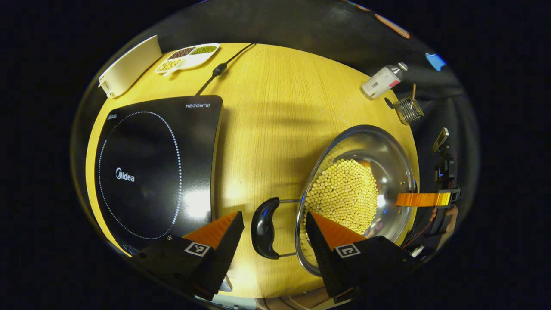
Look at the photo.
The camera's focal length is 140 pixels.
<question>Depth reading at the point at x=221, y=247? A rough figure will do.</question>
<answer>3 inches</answer>
<question>Say how far the wooden table at x=267, y=129 is from the steel pot at x=387, y=146. A rough figure will do.</question>
<answer>8 inches</answer>
<question>How distant is the point at x=221, y=247 from the point at x=314, y=129? A rough figure will do.</question>
<answer>9 inches</answer>
